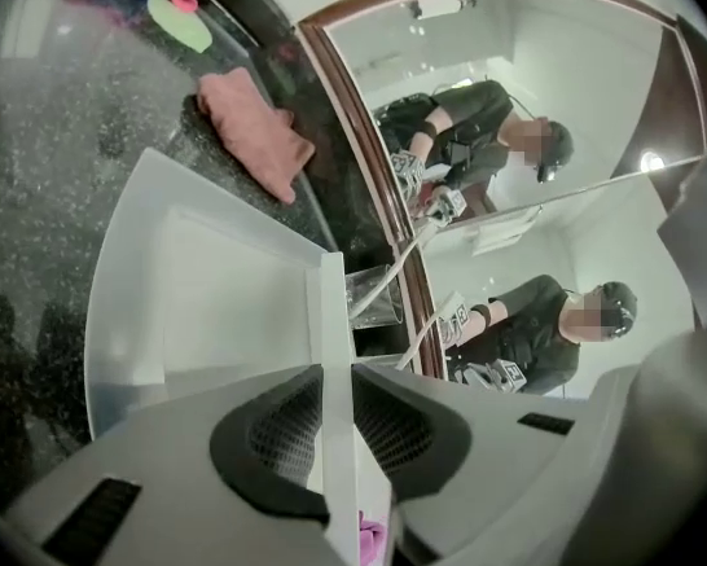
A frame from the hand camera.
[INFO] distance camera to pixel [440, 110]: 55.0 cm
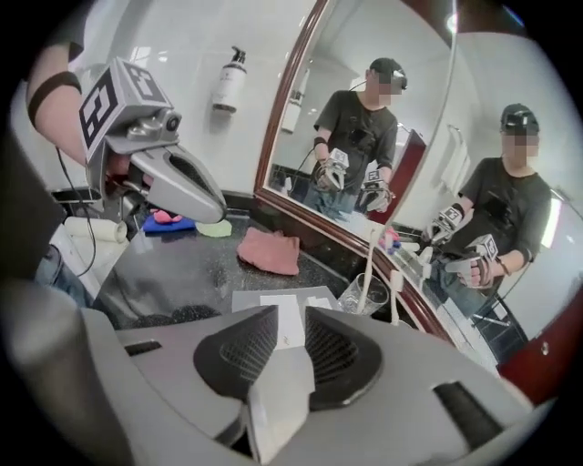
[INFO] distance camera to pixel [266, 153]: 36.1 cm
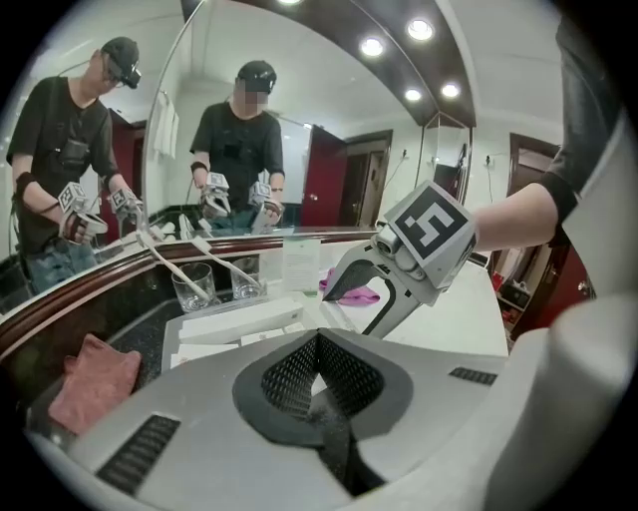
[INFO] distance camera to pixel [407, 135]: 116.5 cm
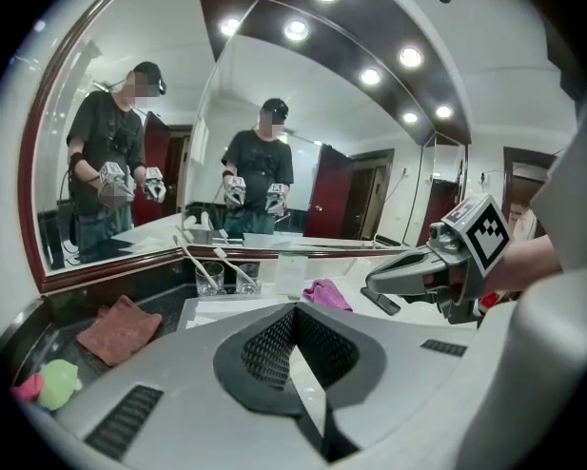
[INFO] distance camera to pixel [422, 278]: 11.9 cm
